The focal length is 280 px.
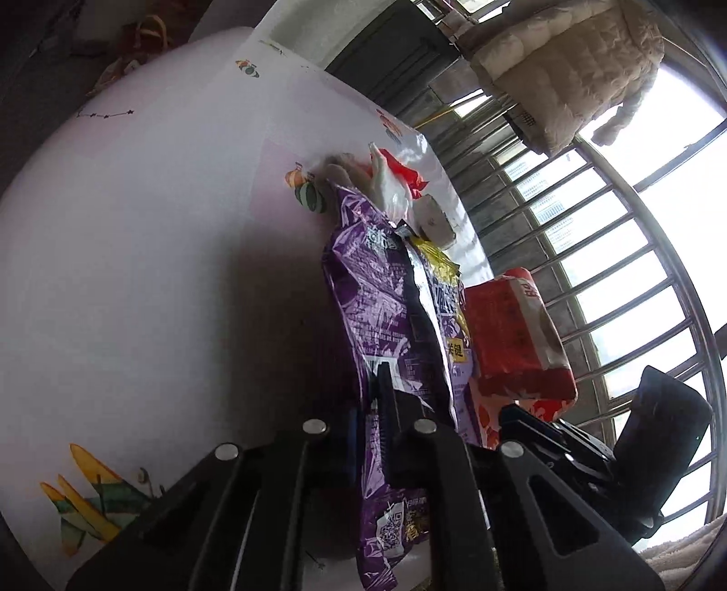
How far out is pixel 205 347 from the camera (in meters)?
0.105

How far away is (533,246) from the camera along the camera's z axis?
1.017 meters

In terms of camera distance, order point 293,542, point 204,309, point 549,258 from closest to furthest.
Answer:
point 293,542, point 204,309, point 549,258

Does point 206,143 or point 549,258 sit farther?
point 549,258

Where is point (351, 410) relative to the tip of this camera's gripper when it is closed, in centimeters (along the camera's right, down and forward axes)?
(-0.4, 0.0, -4.1)

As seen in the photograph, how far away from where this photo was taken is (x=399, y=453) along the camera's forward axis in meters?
0.072

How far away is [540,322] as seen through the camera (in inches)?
8.45

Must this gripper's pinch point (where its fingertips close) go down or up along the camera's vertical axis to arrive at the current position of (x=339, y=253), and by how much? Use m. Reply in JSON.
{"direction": "up", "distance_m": 0.058}

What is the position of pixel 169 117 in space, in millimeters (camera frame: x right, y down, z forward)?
(-137, -133, 127)

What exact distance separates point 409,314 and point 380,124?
45.4 centimetres

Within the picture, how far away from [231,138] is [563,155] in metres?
1.364

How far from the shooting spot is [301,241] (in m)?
0.174

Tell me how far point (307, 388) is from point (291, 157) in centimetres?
18.5

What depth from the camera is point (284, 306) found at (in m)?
0.144

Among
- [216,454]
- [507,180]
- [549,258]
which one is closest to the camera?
[216,454]

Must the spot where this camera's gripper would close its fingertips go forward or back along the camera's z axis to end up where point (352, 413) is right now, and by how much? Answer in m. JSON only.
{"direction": "back", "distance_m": 0.043}

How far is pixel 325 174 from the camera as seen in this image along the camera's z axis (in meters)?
0.220

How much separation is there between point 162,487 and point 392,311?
12.8 centimetres

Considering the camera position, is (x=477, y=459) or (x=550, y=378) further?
(x=550, y=378)

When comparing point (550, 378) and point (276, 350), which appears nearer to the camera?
point (276, 350)

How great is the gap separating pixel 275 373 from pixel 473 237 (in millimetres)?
439

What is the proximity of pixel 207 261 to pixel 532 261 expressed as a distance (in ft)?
3.947

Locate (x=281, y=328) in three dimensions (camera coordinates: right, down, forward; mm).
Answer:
(-42, 11, 138)

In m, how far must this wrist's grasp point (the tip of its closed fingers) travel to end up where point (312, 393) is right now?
0.027

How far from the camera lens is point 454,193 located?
534 millimetres

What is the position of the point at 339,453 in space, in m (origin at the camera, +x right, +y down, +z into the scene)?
(-0.007, 0.042, 0.072)

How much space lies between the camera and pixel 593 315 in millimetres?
776
